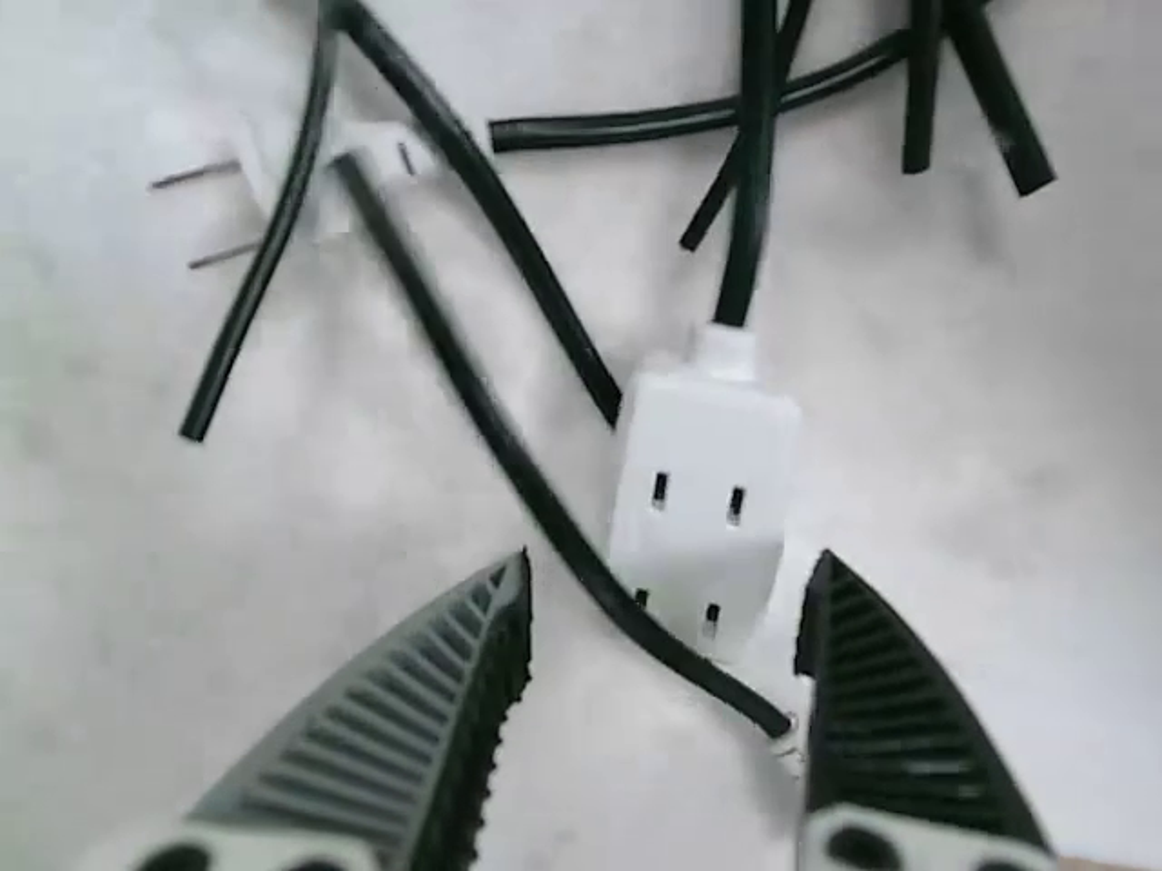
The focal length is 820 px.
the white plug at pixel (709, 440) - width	1.0 inches
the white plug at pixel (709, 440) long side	2.0 inches
